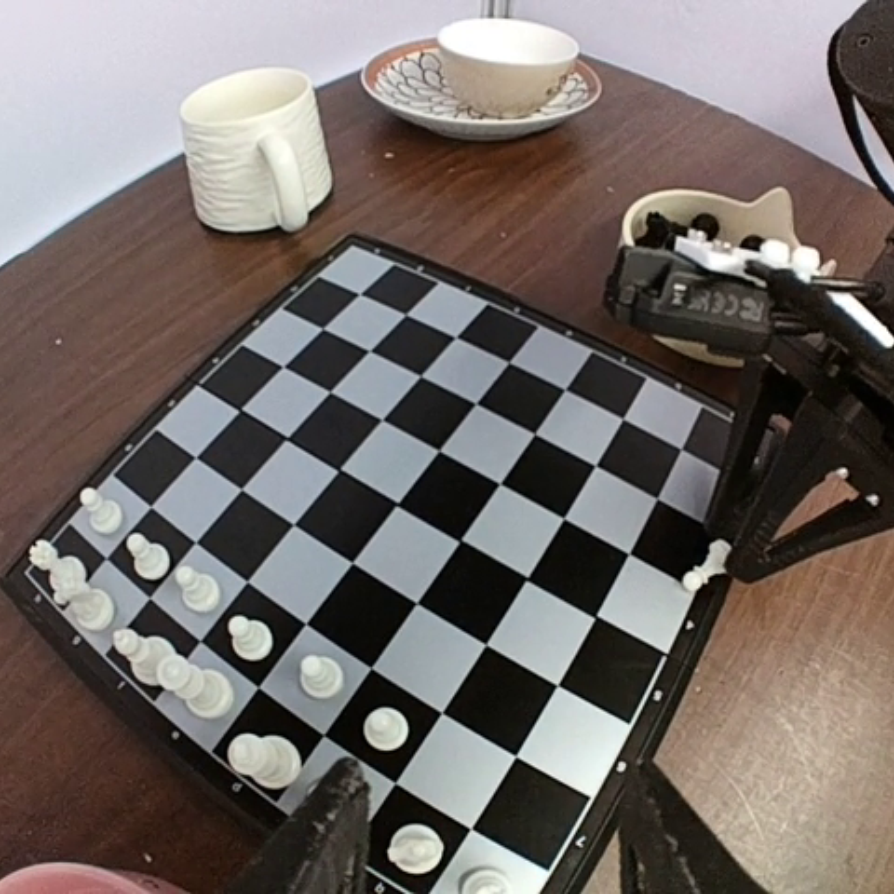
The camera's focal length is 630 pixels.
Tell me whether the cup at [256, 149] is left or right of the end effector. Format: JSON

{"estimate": "left"}

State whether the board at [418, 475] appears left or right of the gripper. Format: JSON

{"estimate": "left"}

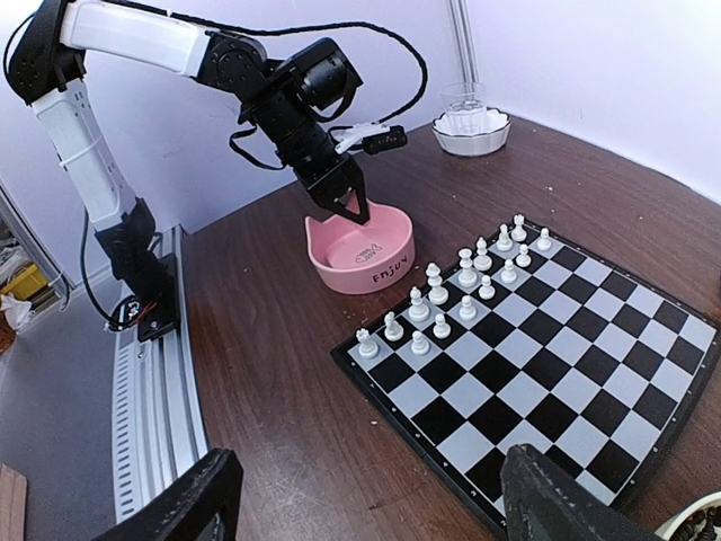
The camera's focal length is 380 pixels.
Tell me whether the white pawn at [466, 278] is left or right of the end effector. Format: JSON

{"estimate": "right"}

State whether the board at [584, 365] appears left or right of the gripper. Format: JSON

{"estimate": "right"}

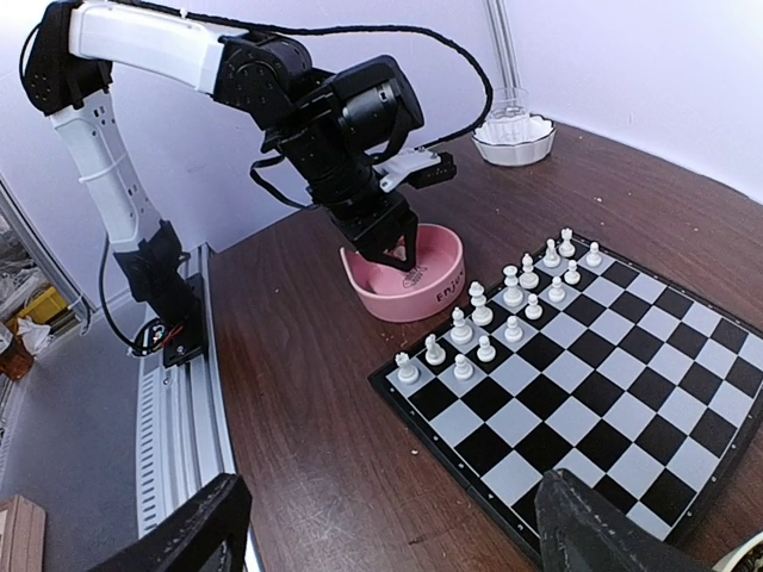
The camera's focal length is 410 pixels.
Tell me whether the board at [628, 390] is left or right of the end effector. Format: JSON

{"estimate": "right"}

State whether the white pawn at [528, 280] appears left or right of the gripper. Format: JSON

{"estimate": "right"}

